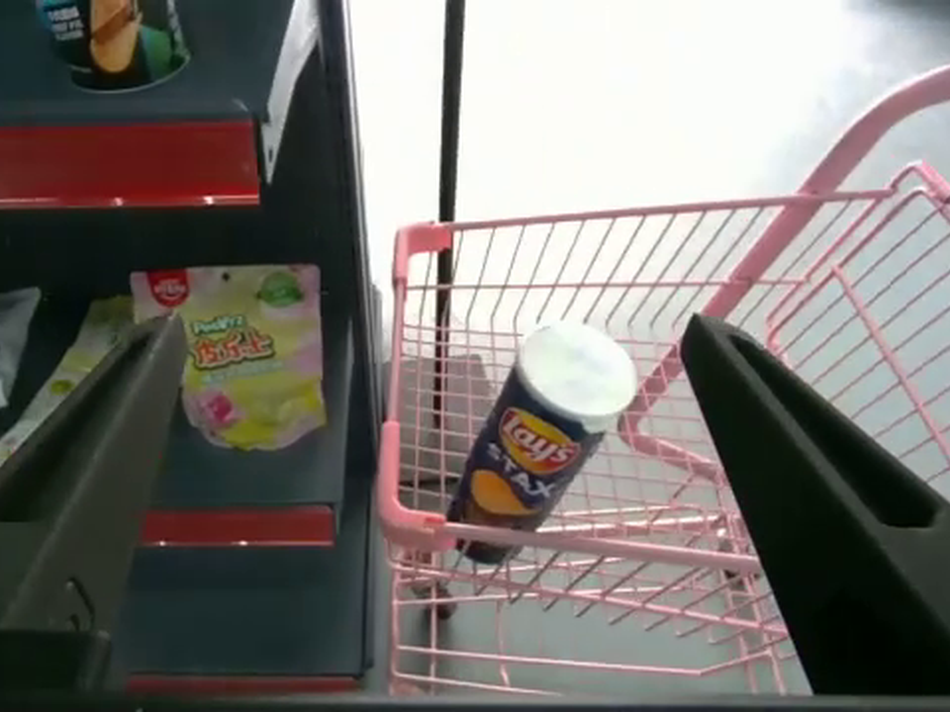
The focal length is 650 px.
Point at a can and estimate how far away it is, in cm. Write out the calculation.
Position in the image: (567, 394)
Edges: (492, 410), (588, 456)
Span in pixels = √((588 - 492)² + (456 - 410)²) = 106 px
Actual span ≈ 6.2 cm
Distance from the camera = focal length × actual span / span in pixels = 650 × 6.2 / 106 = 38.0 cm
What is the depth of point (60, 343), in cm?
78.7
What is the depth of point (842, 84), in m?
2.311
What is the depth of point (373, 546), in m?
1.032
